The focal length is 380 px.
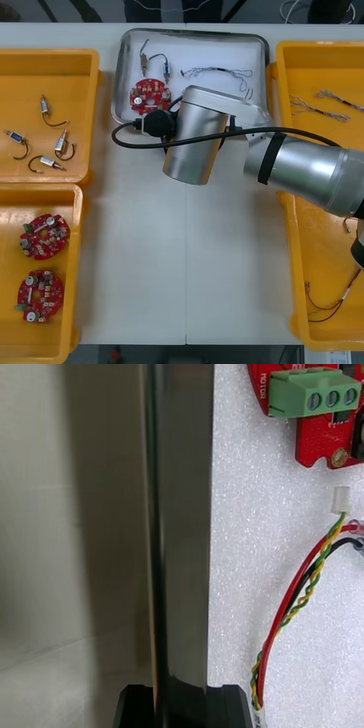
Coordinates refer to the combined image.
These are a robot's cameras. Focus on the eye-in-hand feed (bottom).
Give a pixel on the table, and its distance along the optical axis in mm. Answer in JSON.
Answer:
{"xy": [241, 561], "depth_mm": 118}

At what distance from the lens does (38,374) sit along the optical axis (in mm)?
70

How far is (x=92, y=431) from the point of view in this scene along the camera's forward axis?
8.0cm

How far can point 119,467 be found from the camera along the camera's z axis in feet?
0.285

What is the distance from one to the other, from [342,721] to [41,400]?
206mm

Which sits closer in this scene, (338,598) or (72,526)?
(72,526)

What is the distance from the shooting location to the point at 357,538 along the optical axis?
140 millimetres

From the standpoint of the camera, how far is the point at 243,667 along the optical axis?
140 millimetres

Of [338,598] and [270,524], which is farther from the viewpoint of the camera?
[338,598]

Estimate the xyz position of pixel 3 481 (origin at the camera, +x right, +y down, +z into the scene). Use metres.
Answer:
(-0.035, -0.013, 0.074)

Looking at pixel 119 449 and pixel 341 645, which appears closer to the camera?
pixel 119 449

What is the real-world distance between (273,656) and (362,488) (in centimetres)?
7.1

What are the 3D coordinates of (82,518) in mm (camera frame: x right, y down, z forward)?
(-23, -6, 87)

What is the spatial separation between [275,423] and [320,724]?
0.151 metres

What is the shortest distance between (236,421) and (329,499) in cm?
5.0

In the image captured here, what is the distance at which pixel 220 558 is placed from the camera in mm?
114

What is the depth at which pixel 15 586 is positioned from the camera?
3.29 inches

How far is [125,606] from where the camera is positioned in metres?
0.103
